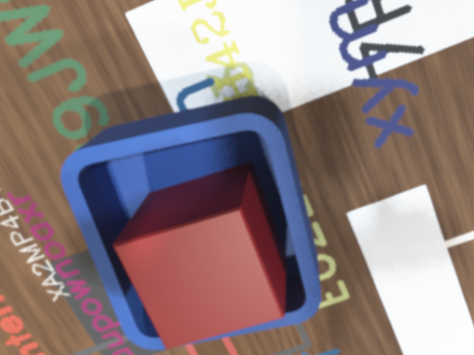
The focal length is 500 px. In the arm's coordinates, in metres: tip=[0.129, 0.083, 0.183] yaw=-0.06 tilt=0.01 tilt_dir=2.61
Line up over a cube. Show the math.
Cube: pixel (206, 256)
Going straight down, the gripper lands at: (267, 136)
Error right in the picture ≈ -0.023 m
Error up in the picture ≈ -0.040 m
Picture right, in the arm's axes = (cos(yaw), sin(yaw)) = (cos(-0.06), sin(-0.06)) = (0.998, -0.060)
Picture up, in the arm's axes = (-sin(yaw), cos(yaw)) = (0.060, 0.998)
Move = error right × picture right + error up × picture up = -0.023 × (0.998, -0.060) + (-0.040) × (0.060, 0.998) = (-0.025, -0.039) m
New position = tip + move = (0.129, 0.083) + (-0.025, -0.039) = (0.104, 0.044) m
Distance to move = √((-0.025)² + (-0.039)²) = 0.046 m
Already lined up (within 0.02 m)? 0.046 ≥ 0.02, so no
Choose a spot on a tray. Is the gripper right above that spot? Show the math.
Tray: pixel (144, 173)
Going straight down, the gripper lands at: (267, 136)
Error right in the picture ≈ -0.060 m
Error up in the picture ≈ -0.027 m
Picture right, in the arm's axes = (cos(yaw), sin(yaw)) = (cos(-0.06), sin(-0.06)) = (0.998, -0.060)
Picture up, in the arm's axes = (-sin(yaw), cos(yaw)) = (0.060, 0.998)
Move = error right × picture right + error up × picture up = -0.060 × (0.998, -0.060) + (-0.027) × (0.060, 0.998) = (-0.061, -0.023) m
New position = tip + move = (0.129, 0.083) + (-0.061, -0.023) = (0.068, 0.060) m
Distance to move = √((-0.061)² + (-0.023)²) = 0.065 m
Lined up (within 0.02 m)? 0.065 ≥ 0.02, so no
